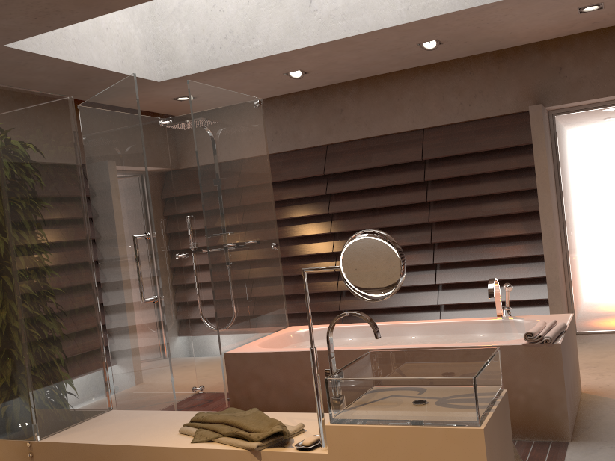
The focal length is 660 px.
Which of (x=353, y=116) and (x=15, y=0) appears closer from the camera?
(x=15, y=0)

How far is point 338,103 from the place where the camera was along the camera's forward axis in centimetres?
638

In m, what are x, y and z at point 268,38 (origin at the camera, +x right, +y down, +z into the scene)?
(-0.28, -1.40, 4.90)

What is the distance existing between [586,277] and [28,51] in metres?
4.71

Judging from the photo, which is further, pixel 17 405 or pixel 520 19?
pixel 520 19

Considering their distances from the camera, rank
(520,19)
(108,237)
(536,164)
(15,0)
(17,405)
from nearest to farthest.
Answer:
(17,405) → (15,0) → (108,237) → (520,19) → (536,164)

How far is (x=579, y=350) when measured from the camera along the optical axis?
517 cm

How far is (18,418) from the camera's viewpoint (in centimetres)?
228

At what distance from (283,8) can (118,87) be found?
1.47 meters

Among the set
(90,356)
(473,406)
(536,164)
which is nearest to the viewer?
(473,406)

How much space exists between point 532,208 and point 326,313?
223cm

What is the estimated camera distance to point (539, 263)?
5.62 metres

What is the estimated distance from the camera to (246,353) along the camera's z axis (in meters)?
4.06

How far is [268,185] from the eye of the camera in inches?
192

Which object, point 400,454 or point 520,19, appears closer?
point 400,454

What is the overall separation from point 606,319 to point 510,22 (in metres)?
2.74

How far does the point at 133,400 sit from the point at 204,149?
1678 millimetres

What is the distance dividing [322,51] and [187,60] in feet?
3.54

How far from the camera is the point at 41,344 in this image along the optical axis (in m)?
2.29

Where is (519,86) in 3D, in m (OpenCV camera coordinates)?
(1.81, -1.23, 5.64)

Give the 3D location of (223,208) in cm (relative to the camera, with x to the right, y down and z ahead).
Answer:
(-54, -14, 432)

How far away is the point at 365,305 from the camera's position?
630cm

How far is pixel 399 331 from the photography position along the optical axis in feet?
14.6
